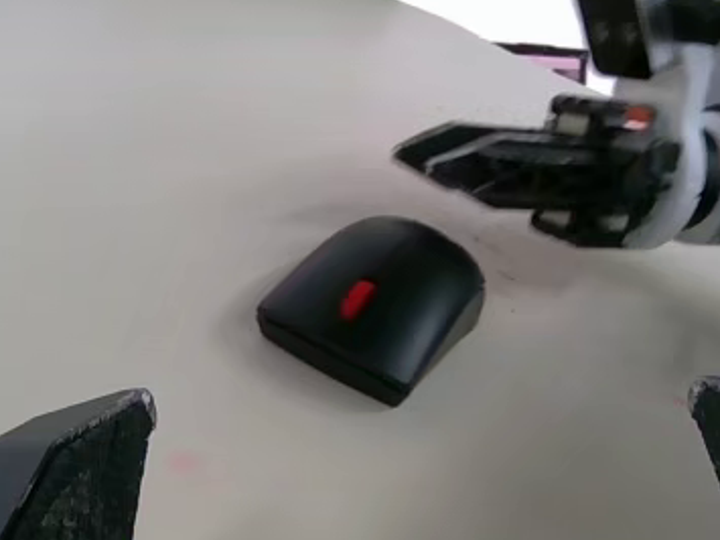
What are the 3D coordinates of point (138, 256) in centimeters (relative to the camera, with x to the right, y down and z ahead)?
(-7.8, -0.4, 28.1)

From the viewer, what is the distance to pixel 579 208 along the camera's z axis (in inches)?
13.99

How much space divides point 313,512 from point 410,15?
726 millimetres

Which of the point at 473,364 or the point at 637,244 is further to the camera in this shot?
the point at 637,244

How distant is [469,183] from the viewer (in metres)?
0.35

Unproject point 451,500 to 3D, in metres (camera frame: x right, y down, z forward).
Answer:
(0.025, 0.064, 0.217)

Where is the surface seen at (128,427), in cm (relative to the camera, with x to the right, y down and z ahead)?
(-2.7, 1.8, 9.1)

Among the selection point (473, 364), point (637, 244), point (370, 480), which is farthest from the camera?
point (637, 244)

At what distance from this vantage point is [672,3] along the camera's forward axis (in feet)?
1.08

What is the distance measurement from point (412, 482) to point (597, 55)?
222 mm

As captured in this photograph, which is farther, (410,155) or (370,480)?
(410,155)

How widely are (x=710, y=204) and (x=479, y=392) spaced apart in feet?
0.58

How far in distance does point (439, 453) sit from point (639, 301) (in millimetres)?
186

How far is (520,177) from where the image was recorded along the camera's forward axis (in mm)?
348

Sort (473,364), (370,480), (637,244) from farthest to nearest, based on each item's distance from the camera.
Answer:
(637,244)
(473,364)
(370,480)

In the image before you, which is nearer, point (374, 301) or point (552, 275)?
point (374, 301)

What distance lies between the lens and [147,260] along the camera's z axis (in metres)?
0.28

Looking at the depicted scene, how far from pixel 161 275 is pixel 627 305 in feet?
0.71

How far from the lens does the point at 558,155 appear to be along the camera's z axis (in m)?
0.34

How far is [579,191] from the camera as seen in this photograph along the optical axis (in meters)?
0.35

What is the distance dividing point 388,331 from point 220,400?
5.9cm

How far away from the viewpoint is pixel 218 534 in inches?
7.16

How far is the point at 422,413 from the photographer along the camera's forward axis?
0.25 metres
